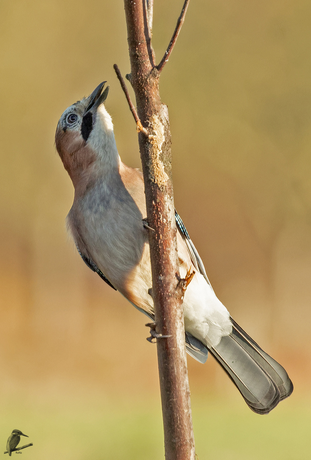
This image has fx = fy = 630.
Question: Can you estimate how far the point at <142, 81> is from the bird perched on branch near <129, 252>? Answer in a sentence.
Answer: The distance separating the bird perched on branch near <129, 252> and the point at <142, 81> is roughly 16.4 cm.

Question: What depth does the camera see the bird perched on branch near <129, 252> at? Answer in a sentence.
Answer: The estimated depth of the bird perched on branch near <129, 252> from the camera is 52.3 cm.

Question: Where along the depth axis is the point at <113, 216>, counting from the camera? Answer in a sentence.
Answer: The distance from the camera to the point at <113, 216> is 52.1 cm.

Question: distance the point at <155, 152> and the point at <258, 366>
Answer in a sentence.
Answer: The point at <155, 152> and the point at <258, 366> sit about 24.2 cm from each other.

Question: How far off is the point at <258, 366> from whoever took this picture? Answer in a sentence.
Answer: The point at <258, 366> appears at a camera distance of 55.7 cm.

